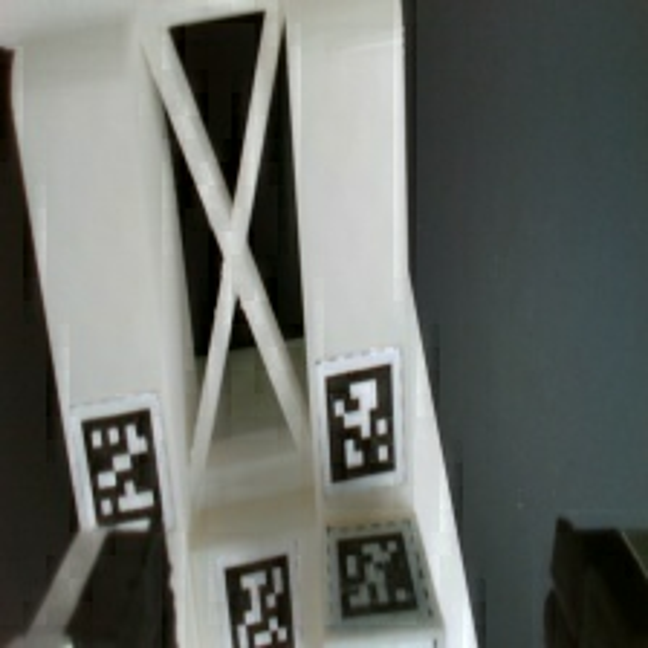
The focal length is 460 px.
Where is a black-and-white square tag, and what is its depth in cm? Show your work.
Location: (360, 397)
Opposite edges: (323, 420), (401, 415)
Size in the image = √((401 − 323)² + (420 − 415)²) = 78 px
Real size ≈ 2.3 cm
Distance = focal length × real size ÷ size in the image = 460 × 2.3 ÷ 78 = 13.6 cm
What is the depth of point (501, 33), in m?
0.214
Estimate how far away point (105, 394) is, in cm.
13.1
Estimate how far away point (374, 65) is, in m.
0.120
